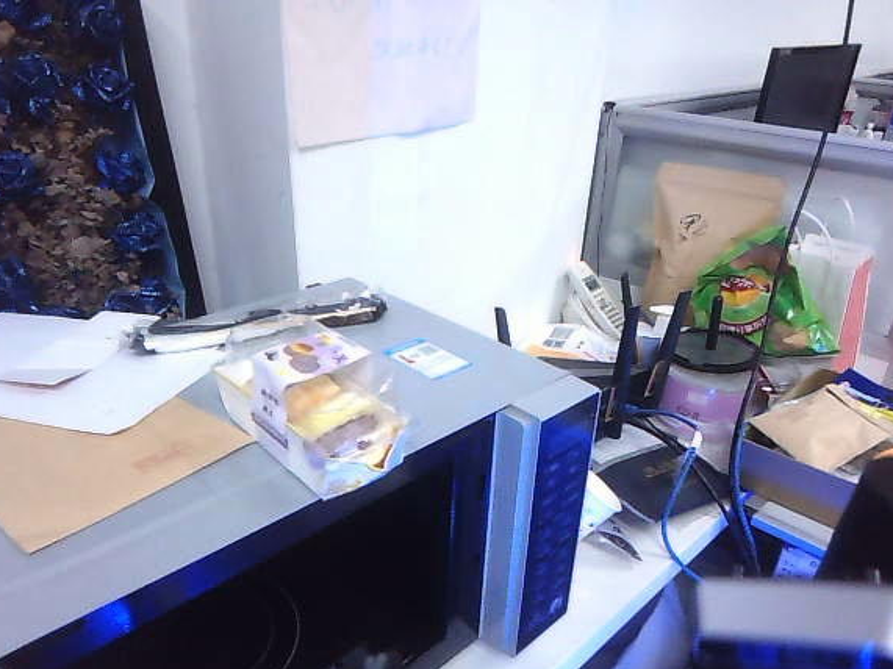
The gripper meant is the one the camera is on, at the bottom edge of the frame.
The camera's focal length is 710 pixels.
viewer distance to the brown envelope at pixel (46,483): 41 centimeters.
required lateral move for the brown envelope at pixel (46,483): Left.
